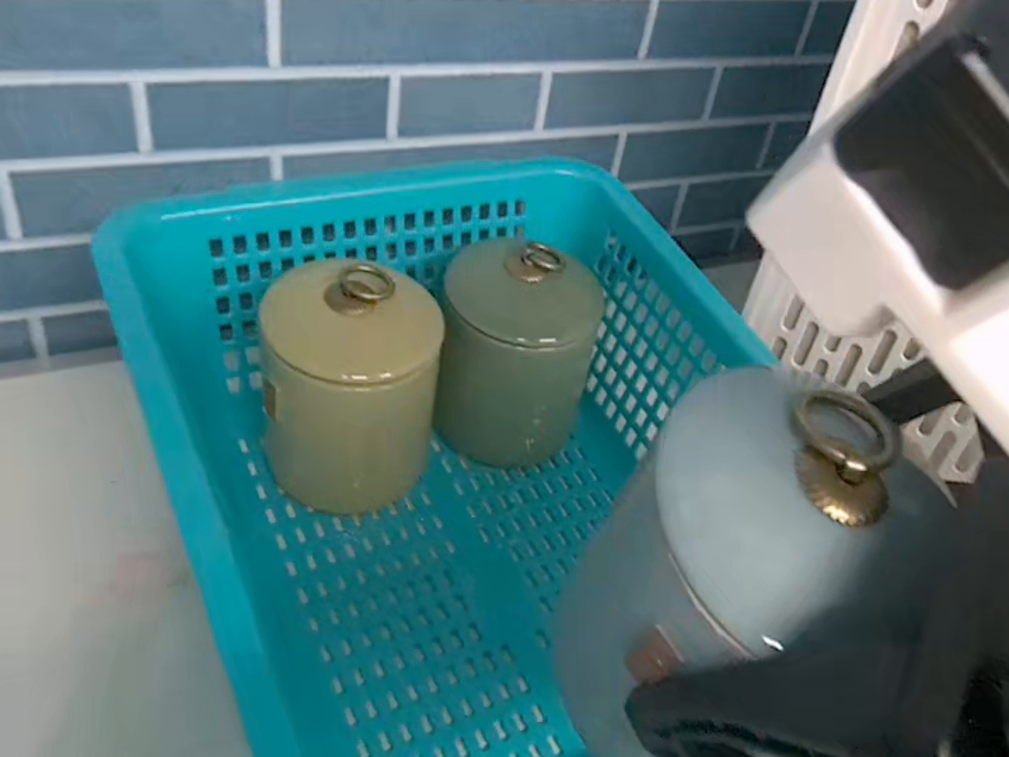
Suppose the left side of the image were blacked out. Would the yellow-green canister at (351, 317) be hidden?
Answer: Yes.
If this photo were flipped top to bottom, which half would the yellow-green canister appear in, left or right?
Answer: Left.
